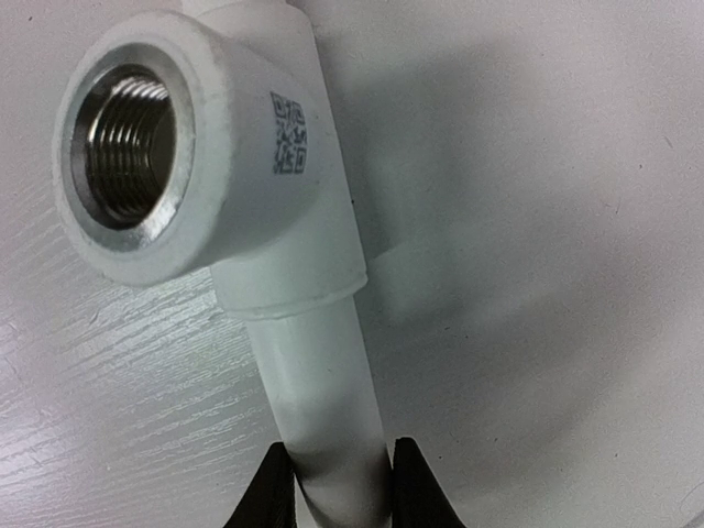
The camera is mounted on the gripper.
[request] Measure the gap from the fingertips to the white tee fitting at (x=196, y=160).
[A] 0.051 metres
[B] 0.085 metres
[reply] [B] 0.085 metres
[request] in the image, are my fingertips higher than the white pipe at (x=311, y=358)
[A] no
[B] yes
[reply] [A] no
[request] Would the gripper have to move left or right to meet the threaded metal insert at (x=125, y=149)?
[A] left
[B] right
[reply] [A] left
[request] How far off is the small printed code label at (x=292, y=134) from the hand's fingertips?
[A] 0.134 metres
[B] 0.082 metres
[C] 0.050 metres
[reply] [B] 0.082 metres
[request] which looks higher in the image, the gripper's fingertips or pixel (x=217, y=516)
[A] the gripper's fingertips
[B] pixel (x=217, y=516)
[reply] [A] the gripper's fingertips
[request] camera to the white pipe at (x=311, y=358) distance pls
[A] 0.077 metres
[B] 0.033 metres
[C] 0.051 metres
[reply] [A] 0.077 metres
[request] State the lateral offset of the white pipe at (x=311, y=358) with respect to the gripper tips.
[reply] left: 0.009 metres
